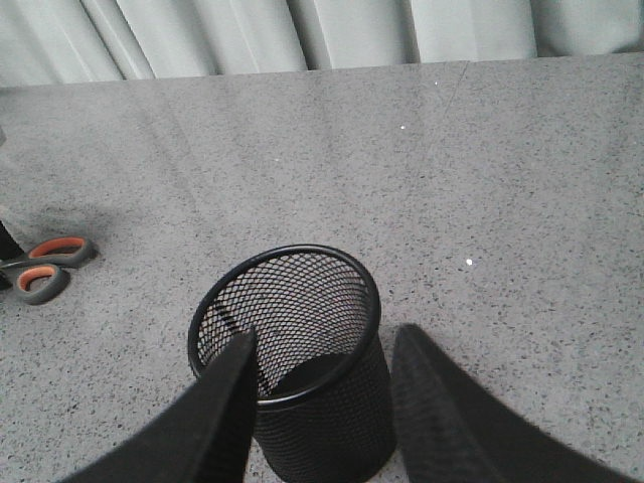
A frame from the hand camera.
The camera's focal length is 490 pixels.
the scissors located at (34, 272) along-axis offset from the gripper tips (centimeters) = 31.0
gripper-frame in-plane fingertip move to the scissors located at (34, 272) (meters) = 0.257 left and 0.120 down
